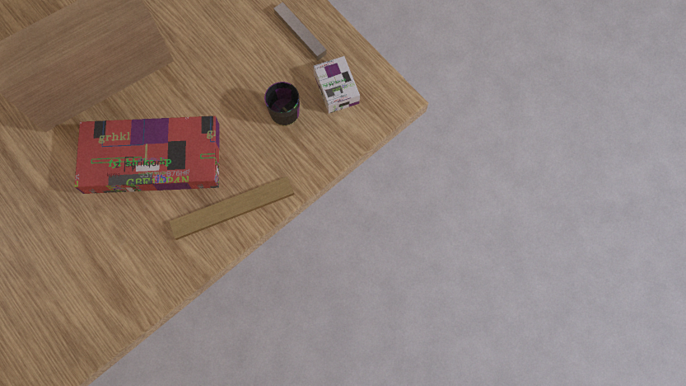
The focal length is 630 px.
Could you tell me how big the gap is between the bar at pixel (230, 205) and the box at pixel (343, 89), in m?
0.099 meters.

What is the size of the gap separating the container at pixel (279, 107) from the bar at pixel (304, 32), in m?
0.065 meters.

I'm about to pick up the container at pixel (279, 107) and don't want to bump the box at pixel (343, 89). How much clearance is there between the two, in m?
0.032 meters.

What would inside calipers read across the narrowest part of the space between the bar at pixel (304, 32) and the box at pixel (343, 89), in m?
0.018 meters.

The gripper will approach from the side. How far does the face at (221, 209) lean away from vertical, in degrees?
90°.

